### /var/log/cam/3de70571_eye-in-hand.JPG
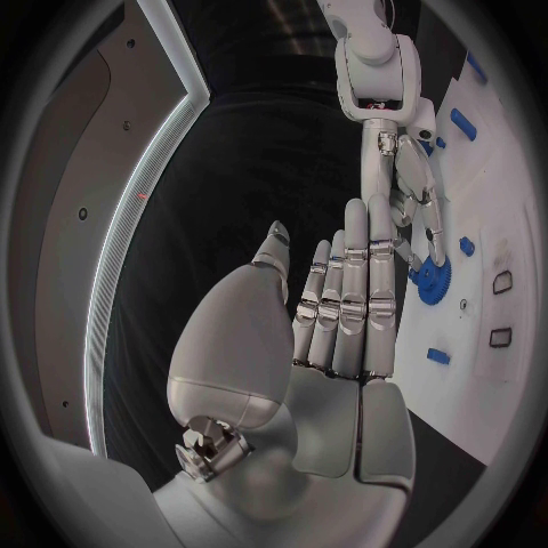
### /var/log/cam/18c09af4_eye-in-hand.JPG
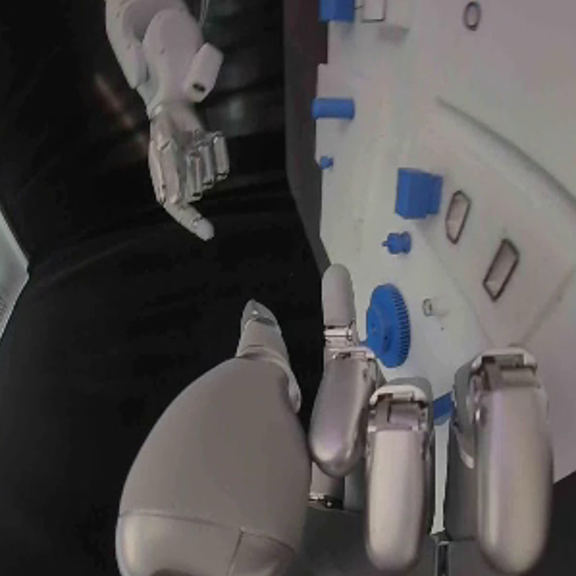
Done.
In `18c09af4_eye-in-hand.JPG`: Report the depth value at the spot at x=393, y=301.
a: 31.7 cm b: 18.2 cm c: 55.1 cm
b
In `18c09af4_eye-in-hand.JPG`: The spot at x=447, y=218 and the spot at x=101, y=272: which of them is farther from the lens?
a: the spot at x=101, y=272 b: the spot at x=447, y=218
a
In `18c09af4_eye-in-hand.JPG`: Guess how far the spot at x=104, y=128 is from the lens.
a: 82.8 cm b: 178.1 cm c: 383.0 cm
a
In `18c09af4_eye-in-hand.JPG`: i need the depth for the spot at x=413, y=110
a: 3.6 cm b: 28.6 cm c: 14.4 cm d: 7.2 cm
c
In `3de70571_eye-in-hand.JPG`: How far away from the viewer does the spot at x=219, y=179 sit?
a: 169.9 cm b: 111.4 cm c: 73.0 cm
c
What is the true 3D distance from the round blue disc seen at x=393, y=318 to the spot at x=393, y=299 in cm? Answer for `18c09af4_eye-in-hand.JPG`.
1.1 cm
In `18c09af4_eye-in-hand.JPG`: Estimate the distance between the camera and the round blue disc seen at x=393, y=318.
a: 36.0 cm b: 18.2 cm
b
